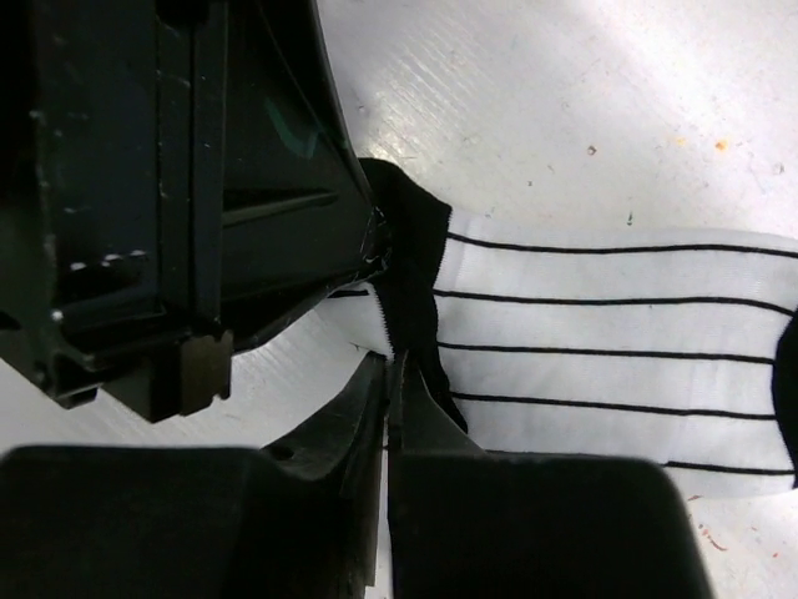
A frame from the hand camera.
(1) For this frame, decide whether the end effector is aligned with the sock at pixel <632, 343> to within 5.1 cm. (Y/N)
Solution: N.
